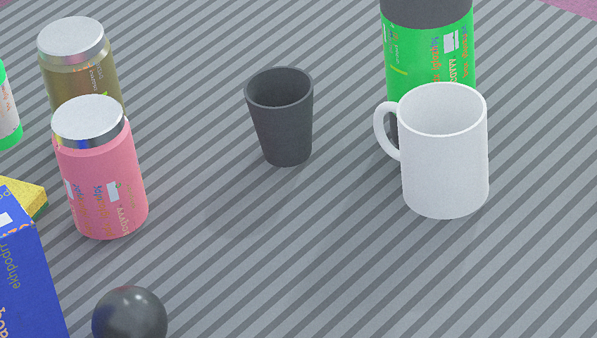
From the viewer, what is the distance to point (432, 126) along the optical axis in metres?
1.39

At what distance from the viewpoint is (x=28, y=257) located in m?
1.17

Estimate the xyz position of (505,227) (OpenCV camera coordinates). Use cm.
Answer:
(19.4, 5.5, 133.9)

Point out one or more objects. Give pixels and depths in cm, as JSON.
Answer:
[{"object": "cup", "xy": [284, 122], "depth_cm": 139.4}, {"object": "jar", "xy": [99, 167], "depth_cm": 132.0}]

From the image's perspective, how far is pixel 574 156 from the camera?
4.613 ft

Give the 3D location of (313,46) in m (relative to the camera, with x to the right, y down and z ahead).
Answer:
(0.017, -0.136, 1.595)

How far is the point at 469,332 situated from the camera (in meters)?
1.24

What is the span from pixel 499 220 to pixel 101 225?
37.8 cm

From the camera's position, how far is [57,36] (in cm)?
140.9

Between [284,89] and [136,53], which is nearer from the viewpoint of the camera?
[284,89]

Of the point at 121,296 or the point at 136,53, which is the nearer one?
the point at 121,296

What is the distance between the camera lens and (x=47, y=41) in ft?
4.61

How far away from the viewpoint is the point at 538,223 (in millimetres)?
1339

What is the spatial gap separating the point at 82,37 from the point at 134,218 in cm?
18.7

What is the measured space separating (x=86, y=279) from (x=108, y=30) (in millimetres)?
415

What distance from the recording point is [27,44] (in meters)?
1.66

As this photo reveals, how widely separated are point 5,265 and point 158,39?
533mm
